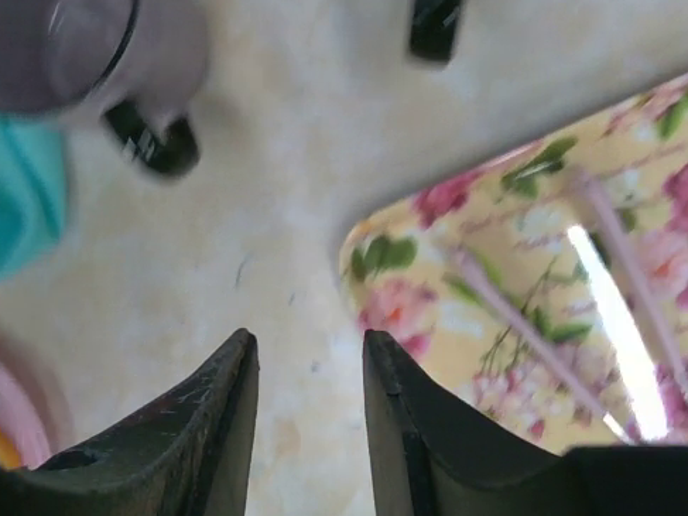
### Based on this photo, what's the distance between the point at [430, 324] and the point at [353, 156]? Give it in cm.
8.5cm

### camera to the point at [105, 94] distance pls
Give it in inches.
8.2in

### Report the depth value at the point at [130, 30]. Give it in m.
0.200m

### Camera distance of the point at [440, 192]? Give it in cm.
27.3cm

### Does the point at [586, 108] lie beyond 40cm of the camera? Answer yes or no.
no

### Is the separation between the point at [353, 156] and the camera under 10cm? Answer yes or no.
no

